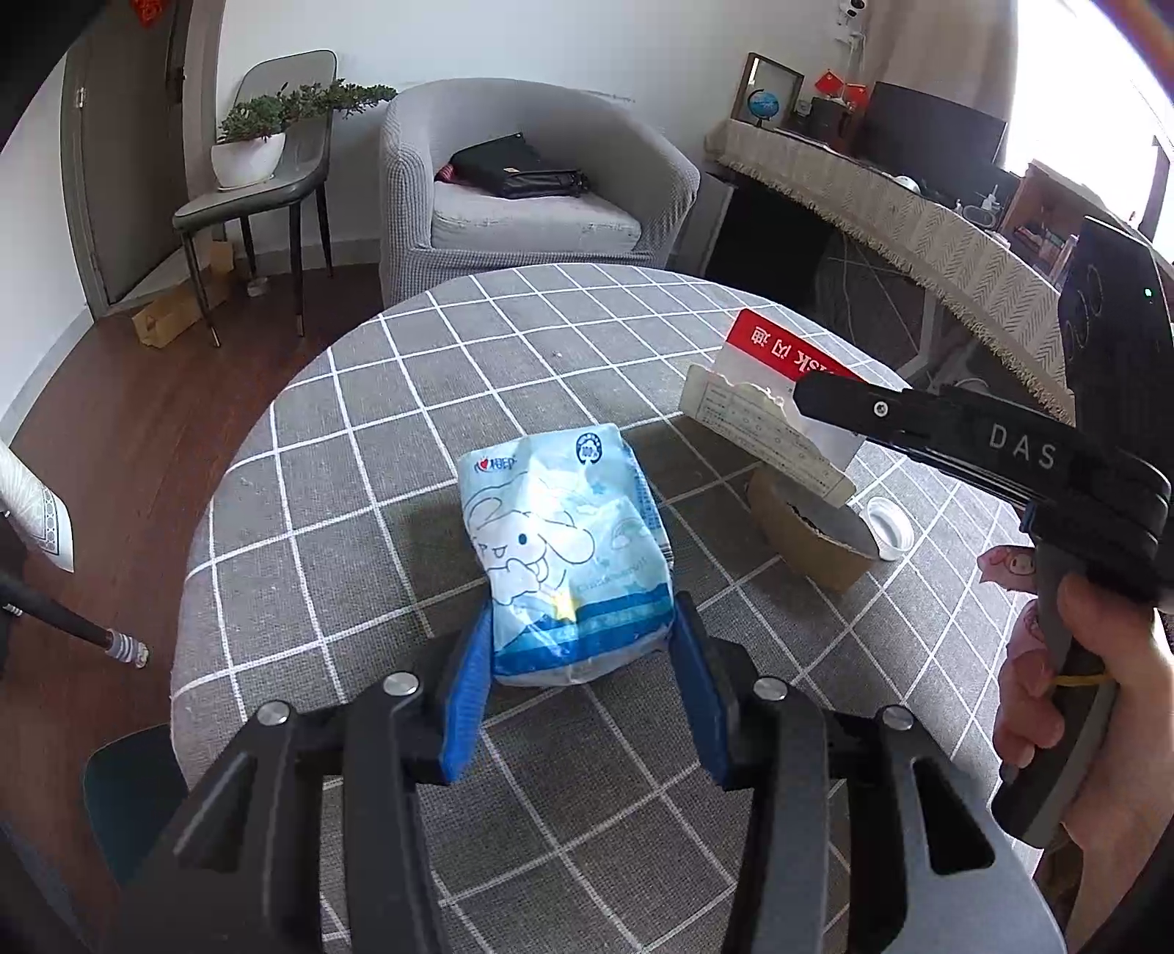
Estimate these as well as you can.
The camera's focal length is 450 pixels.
Need depth of the light blue cartoon tissue pack at (564,528) from the camera. I need it in mm. Answer in a sentence.
I'd estimate 123 mm.
In this image, is the light blue cartoon tissue pack at (564,528) narrower than 20 mm?
no
Looking at this photo, what's the depth of the grey checked cloth at (585,833) (mm)? Tell me briefly.
93 mm.
